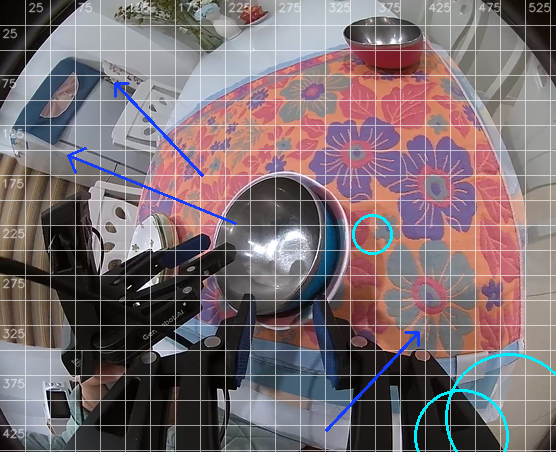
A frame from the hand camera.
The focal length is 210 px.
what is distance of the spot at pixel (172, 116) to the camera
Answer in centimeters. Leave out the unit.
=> 57.3
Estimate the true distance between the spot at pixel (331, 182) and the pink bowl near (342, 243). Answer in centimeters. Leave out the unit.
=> 11.2
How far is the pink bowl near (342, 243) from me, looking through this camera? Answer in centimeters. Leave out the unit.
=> 14.2
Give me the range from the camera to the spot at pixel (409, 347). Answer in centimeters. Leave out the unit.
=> 15.7
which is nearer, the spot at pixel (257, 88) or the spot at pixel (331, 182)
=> spot at pixel (331, 182)
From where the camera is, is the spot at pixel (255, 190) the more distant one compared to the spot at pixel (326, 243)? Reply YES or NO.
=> YES
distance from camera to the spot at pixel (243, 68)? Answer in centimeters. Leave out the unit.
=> 40.2
